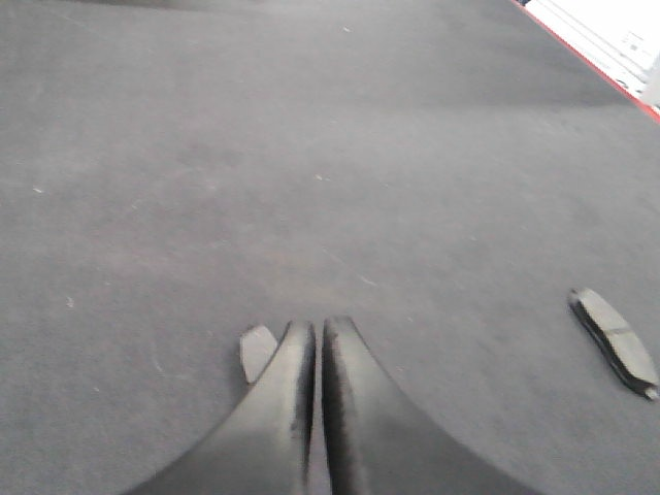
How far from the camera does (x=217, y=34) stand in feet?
2.54

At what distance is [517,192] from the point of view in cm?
60.8

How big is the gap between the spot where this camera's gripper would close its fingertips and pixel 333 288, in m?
0.33

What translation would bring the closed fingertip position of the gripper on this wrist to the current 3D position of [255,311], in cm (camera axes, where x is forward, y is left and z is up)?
(29.7, 5.2, -4.2)

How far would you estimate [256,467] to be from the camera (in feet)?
0.20

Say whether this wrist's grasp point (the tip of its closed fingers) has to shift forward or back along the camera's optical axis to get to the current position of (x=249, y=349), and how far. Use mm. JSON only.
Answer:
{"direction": "forward", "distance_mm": 259}

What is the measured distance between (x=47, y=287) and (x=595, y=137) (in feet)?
2.38

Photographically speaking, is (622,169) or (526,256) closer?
(526,256)

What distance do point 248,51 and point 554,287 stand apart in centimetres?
52.6

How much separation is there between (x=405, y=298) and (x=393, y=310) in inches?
0.79

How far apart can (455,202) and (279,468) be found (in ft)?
1.77

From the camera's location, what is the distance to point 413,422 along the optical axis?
75 millimetres

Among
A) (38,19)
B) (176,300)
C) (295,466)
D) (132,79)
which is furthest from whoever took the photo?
(38,19)

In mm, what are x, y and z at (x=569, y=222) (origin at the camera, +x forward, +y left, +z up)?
(584, -288, 3)

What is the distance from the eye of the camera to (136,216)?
1.546ft

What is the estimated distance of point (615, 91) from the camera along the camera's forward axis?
2.894ft

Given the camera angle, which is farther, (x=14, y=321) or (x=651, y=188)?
(x=651, y=188)

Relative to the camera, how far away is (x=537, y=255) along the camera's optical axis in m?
0.53

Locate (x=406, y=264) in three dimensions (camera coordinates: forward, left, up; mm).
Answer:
(489, -86, -38)

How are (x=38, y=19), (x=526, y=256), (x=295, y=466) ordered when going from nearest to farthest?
(x=295, y=466)
(x=526, y=256)
(x=38, y=19)

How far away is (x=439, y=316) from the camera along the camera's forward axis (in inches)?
17.71

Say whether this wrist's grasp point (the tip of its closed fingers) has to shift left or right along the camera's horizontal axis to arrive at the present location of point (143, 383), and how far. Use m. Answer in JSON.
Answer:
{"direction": "left", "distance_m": 0.122}

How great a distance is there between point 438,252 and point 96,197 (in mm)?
334

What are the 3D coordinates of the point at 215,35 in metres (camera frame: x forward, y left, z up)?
(0.772, 0.155, 0.286)

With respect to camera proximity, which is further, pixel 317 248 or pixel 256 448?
pixel 317 248

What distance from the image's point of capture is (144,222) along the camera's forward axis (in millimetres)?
468

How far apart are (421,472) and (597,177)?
2.308 feet
